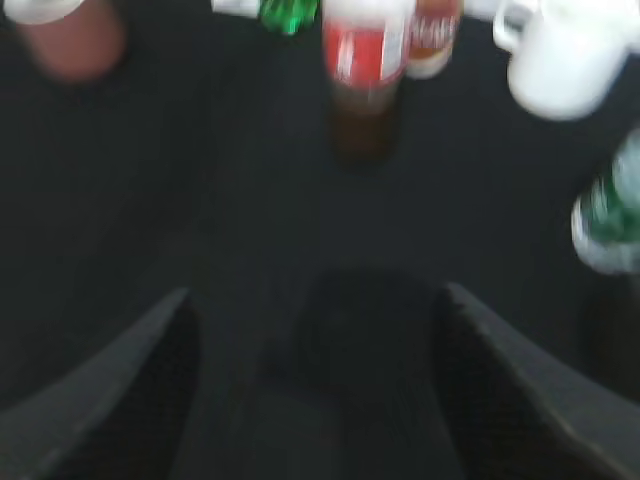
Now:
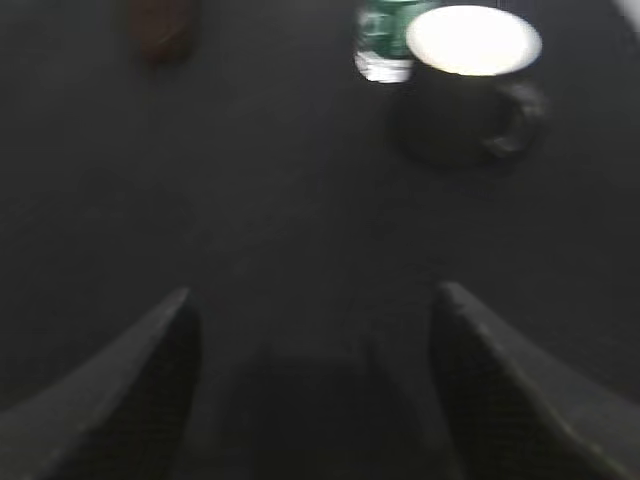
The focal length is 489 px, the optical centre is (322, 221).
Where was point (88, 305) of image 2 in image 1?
[249, 431]
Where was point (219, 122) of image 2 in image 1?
[408, 260]
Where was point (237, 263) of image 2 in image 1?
[387, 446]
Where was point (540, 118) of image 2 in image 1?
out of view
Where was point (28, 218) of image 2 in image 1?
[218, 309]
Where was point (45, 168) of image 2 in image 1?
[242, 256]
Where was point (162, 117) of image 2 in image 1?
[355, 233]
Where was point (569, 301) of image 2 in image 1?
out of view
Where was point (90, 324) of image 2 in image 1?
[247, 453]
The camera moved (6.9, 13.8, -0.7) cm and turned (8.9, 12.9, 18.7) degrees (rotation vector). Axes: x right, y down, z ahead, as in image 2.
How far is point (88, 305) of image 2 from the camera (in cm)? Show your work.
Match in image 1: (249, 431)
Lens distortion: small
Corrected for the turn = (249, 431) rotated by (-8.9, -12.9, -18.7) degrees = (217, 574)
Shift in y = 574 - 305 = 269 px
Pixels from centre = 574 - 221 = 353 px
Depth = (focal length * move down - pixels from centre * move ahead) / shift = (489 * 13.8 - 353 * (-0.7)) / 269 = (6748.2 - (-247.1)) / 269 = 6995.3 / 269 = 26.0 cm
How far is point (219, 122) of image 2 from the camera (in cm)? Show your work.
Match in image 1: (408, 260)
Lens distortion: small
Corrected for the turn = (408, 260) rotated by (-8.9, -12.9, -18.7) degrees = (320, 323)
Shift in y = 323 - 122 = 201 px
Pixels from centre = 323 - 221 = 102 px
Depth = (focal length * move down - pixels from centre * move ahead) / shift = (489 * 13.8 - 102 * (-0.7)) / 201 = (6748.2 - (-71.4)) / 201 = 6819.6 / 201 = 33.9 cm
